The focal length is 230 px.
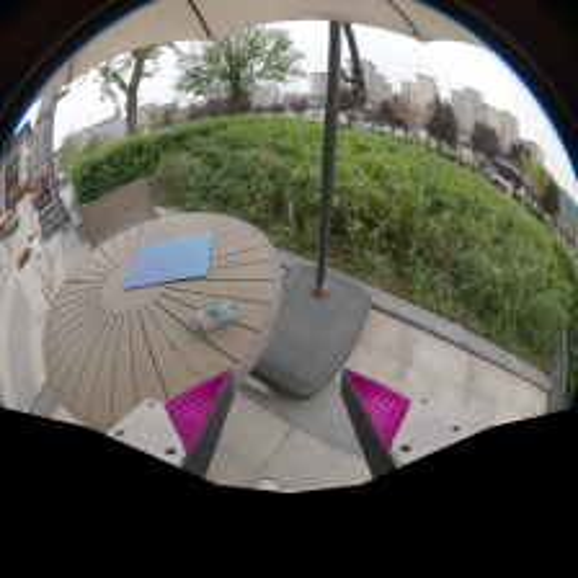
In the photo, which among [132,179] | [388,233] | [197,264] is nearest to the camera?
[197,264]

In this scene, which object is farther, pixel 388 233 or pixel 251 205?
pixel 251 205

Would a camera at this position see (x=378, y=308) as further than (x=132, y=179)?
No

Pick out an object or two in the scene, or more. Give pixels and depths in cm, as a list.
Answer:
- mouse (218, 316): 41.0 cm
- round tabletop (117, 336): 38.2 cm
- blue mat (169, 261): 56.3 cm

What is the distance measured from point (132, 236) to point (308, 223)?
135.6cm

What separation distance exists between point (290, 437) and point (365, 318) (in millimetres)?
815

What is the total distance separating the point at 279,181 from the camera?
72.17 inches

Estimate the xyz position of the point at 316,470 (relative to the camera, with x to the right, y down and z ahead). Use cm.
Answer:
(12.6, 86.3, 79.3)

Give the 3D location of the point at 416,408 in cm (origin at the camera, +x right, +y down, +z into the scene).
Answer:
(6.4, 6.1, 8.8)

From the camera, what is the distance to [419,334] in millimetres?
1350

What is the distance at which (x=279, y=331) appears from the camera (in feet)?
3.946

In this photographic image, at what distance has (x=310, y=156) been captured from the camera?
5.823ft

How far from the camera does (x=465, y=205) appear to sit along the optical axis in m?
1.068

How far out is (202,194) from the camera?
2.349m

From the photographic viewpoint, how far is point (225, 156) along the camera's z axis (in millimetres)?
2135

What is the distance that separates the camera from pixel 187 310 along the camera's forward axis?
1.476 ft

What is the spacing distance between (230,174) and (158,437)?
2480 mm

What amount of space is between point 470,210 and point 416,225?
44.0cm
